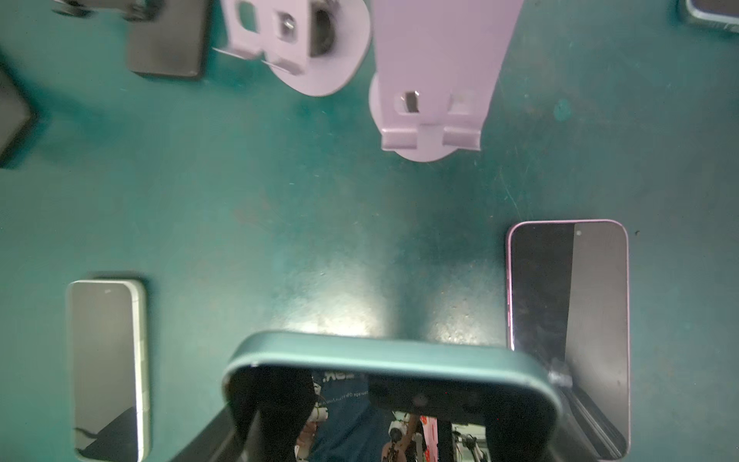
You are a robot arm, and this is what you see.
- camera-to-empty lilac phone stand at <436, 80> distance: 12.9 centimeters
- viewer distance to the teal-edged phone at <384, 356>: 5.1 centimeters
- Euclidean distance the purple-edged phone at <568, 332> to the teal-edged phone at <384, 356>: 17.7 centimeters
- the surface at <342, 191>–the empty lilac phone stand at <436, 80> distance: 10.2 centimeters
